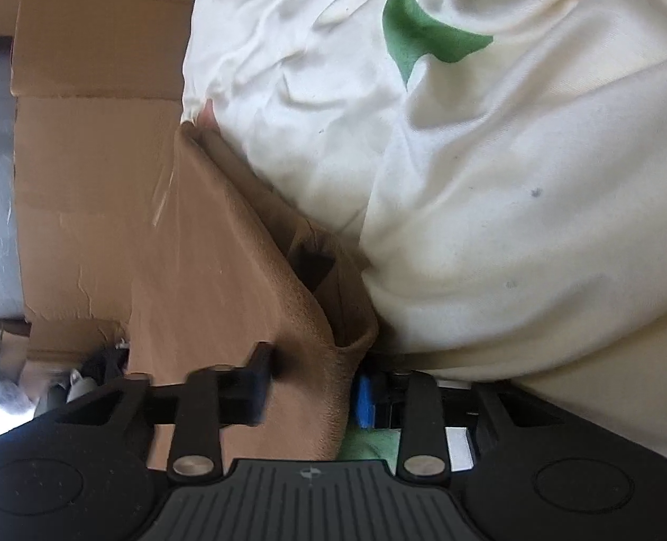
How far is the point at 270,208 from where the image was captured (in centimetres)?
19.9

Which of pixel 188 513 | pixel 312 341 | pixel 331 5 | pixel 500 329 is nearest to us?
pixel 188 513

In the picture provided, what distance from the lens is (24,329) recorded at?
2.116 ft

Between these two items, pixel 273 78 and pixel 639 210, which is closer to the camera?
pixel 639 210

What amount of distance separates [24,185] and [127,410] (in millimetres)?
524

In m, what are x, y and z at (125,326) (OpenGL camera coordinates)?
(-0.453, -0.127, -0.764)

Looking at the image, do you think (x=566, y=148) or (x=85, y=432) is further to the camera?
(x=566, y=148)

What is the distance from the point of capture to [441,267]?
0.12 m

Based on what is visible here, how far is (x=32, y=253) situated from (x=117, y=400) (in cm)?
62.0

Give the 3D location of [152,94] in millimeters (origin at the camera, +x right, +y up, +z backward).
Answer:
(-204, 200, -378)

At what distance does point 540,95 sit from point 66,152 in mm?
503

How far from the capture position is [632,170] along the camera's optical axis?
7.1 cm

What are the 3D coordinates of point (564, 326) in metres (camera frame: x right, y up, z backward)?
(0.061, -0.015, -0.090)

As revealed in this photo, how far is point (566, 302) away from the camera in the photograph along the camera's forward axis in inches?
3.50

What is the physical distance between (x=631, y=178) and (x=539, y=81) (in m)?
0.04

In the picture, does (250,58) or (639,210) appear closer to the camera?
(639,210)

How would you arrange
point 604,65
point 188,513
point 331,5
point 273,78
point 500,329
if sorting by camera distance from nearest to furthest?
1. point 188,513
2. point 604,65
3. point 500,329
4. point 331,5
5. point 273,78

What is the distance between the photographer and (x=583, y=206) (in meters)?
0.08

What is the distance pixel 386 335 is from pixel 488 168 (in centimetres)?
6.7

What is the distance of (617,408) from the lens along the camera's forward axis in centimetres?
7.9

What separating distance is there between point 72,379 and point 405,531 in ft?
3.07

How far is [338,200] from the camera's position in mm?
180

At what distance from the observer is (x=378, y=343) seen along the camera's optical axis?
0.14 meters
